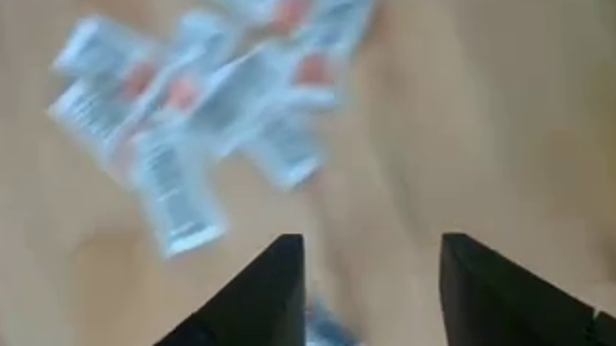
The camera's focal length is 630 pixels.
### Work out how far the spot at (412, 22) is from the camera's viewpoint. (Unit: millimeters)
Around 301 mm.

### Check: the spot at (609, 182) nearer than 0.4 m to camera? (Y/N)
Y

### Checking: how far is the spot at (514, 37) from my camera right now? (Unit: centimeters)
Somewhere near 29.2 cm.

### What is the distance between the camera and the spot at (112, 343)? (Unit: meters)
Somewhere near 0.327 m.

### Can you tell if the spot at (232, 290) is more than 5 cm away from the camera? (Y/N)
Y

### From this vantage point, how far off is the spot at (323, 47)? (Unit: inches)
12.1 in, roughly.

